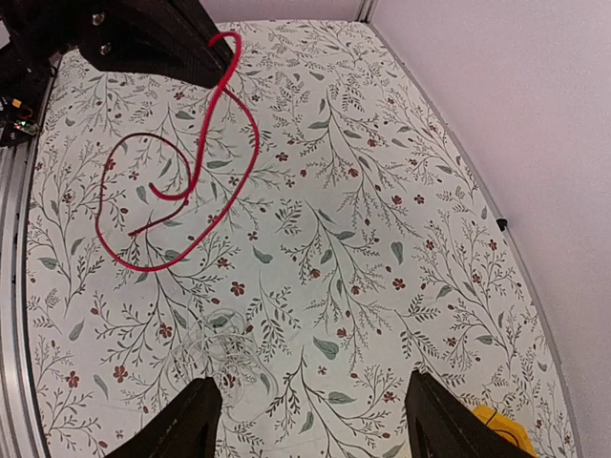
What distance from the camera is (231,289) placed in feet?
1.18

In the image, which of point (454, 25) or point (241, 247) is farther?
point (454, 25)

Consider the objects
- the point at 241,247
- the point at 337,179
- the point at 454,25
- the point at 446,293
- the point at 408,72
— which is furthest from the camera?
the point at 408,72

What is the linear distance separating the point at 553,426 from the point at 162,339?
1.893 feet

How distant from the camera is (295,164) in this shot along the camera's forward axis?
45.2cm

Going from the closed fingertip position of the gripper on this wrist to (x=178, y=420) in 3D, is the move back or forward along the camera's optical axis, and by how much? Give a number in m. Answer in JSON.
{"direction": "back", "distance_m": 0.025}

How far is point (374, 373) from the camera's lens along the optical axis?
345mm

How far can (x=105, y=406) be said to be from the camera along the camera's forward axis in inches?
10.59

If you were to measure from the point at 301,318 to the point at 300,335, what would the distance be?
2.0 centimetres

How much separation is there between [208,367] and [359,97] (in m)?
0.49

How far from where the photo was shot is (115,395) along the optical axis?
10.94 inches

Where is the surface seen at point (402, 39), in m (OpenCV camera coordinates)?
(0.218, -0.427, 0.638)

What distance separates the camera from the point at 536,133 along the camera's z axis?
0.41 m

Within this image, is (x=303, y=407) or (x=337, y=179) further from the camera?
(x=337, y=179)

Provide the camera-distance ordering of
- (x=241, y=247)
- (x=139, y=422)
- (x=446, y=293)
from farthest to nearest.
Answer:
(x=446, y=293)
(x=241, y=247)
(x=139, y=422)

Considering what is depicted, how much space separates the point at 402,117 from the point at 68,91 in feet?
2.00

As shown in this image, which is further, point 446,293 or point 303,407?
point 446,293

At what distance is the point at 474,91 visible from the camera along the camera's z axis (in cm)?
50.1

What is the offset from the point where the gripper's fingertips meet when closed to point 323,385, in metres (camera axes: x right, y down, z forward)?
(0.017, 0.123, 0.236)

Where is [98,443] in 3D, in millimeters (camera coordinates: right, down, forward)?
(-225, 235, 248)

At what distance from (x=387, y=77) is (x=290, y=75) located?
0.20 meters

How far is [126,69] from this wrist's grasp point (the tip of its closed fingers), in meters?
0.16

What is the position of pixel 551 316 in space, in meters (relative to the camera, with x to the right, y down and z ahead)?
(0.412, 0.151, 0.428)

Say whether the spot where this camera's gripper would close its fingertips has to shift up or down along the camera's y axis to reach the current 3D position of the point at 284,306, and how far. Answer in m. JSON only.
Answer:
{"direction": "down", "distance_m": 0.039}

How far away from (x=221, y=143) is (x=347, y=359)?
33.2 cm

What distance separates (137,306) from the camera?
32.7 cm

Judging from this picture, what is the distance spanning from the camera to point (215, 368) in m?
0.32
